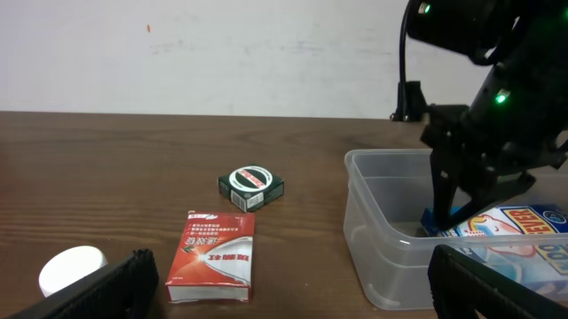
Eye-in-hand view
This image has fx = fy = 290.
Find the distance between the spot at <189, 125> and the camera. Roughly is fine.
Around 56 centimeters.

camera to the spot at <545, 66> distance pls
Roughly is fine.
Around 18 centimeters.

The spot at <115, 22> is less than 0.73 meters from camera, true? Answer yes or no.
Yes.

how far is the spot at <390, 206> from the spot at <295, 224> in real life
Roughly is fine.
Around 12 centimeters.

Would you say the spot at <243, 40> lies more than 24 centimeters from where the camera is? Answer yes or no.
Yes.

